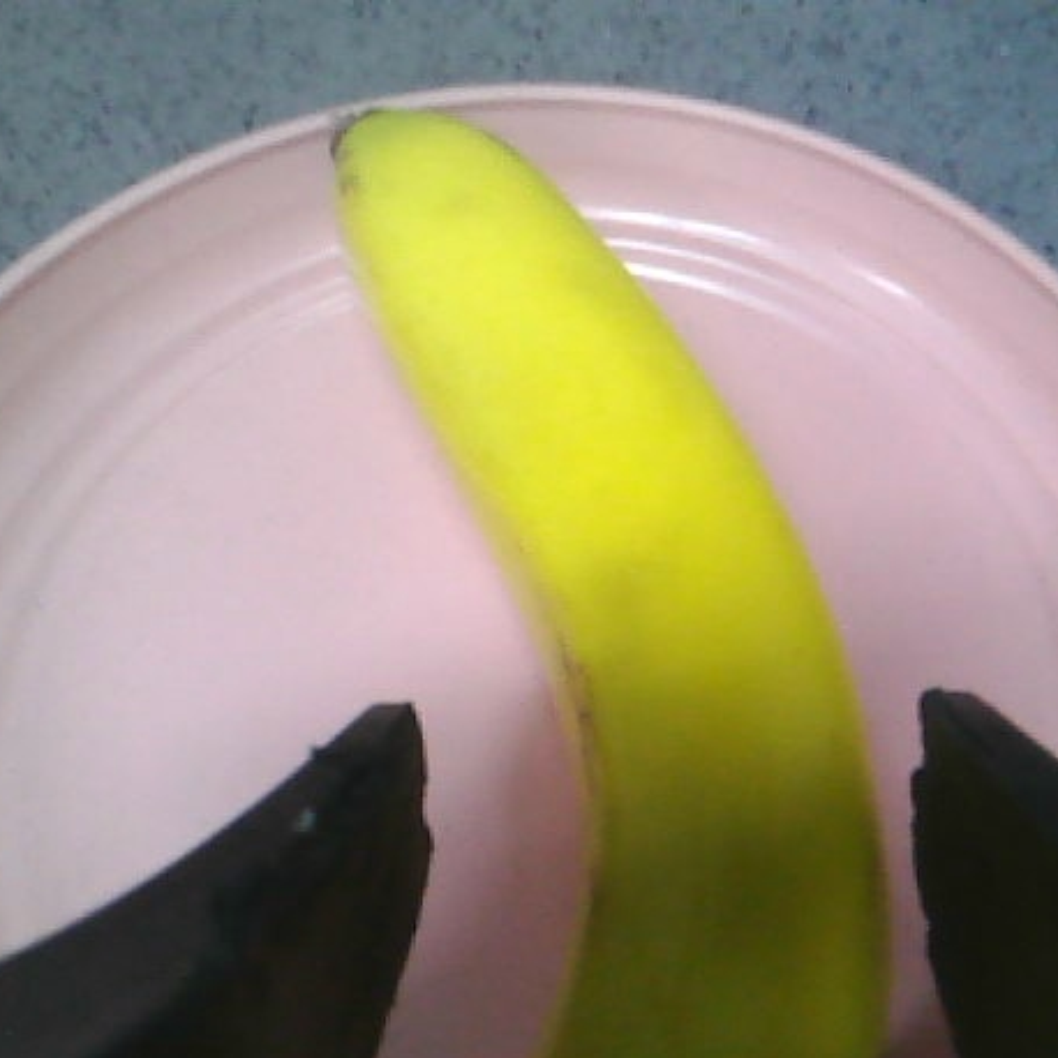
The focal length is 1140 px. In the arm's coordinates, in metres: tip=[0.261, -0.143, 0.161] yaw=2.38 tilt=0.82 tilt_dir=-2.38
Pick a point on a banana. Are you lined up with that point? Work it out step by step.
Banana: pixel (622, 599)
Spot straight below the gripper: (658, 846)
Gap right in the image: about -0.006 m
Gap up in the image: about 0.028 m
Image right, in the arm's axes = (cos(yaw), sin(yaw)) = (cos(2.38), sin(2.38)) = (-0.724, 0.690)
Image up, in the arm's axes = (-sin(yaw), cos(yaw)) = (-0.690, -0.724)
Move = gap right * image right + gap up * image up = -0.006 * (-0.724, 0.690) + 0.028 * (-0.690, -0.724) = (-0.015, -0.024) m
Goal = tip + move = (0.261, -0.143) + (-0.015, -0.024) = (0.246, -0.167) m
Distance to move = sqrt((-0.015)^2 + (-0.024)^2) = 0.028 m
Lined up (within 0.02 m)? 0.028 >= 0.02, so no
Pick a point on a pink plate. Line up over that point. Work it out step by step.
Pink plate: pixel (1040, 463)
Spot straight below the gripper: (658, 846)
Gap right in the image: about 0.064 m
Gap up in the image: about 0.069 m
Image right, in the arm's axes = (cos(yaw), sin(yaw)) = (cos(2.38), sin(2.38)) = (-0.724, 0.690)
Image up, in the arm's axes = (-sin(yaw), cos(yaw)) = (-0.690, -0.724)
Move = gap right * image right + gap up * image up = 0.064 * (-0.724, 0.690) + 0.069 * (-0.690, -0.724) = (-0.094, -0.006) m
Goal = tip + move = (0.261, -0.143) + (-0.094, -0.006) = (0.167, -0.149) m
Distance to move = sqrt((-0.094)^2 + (-0.006)^2) = 0.094 m
Already lined up (within 0.02 m)? 0.094 >= 0.02, so no
